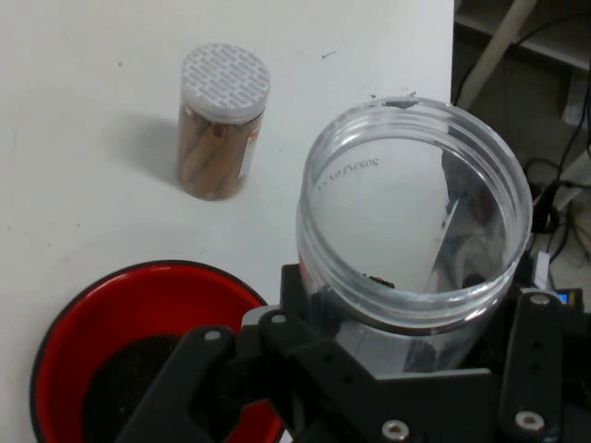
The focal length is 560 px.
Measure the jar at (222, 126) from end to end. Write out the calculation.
Physical size ≈ 12.9 cm
Edges: (219, 198), (227, 44)
Size in the image = √((227 - 219)² + (198 - 44)²) = 154 px
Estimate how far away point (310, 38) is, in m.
0.620
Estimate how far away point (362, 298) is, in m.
0.153
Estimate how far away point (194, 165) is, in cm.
44.9
